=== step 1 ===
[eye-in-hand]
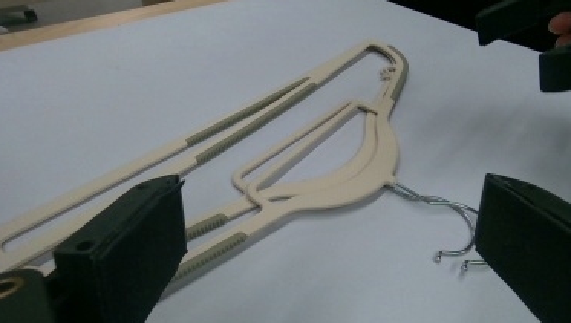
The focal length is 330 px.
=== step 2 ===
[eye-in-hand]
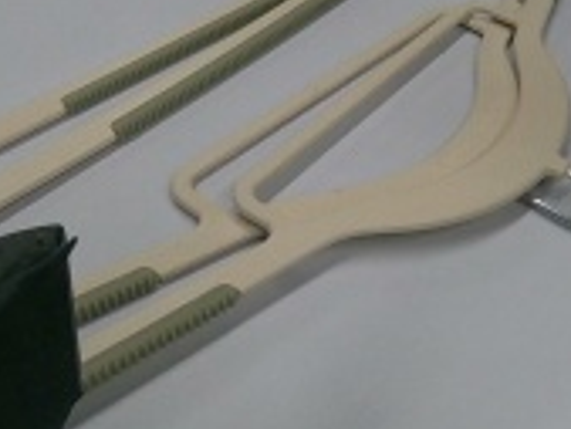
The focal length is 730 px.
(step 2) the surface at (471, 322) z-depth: 192 mm.
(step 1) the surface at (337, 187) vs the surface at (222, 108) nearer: The surface at (337, 187).
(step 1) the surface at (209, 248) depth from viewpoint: 187 mm.
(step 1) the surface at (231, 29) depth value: 418 mm.
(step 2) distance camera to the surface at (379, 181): 225 mm.
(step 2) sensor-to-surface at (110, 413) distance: 169 mm.
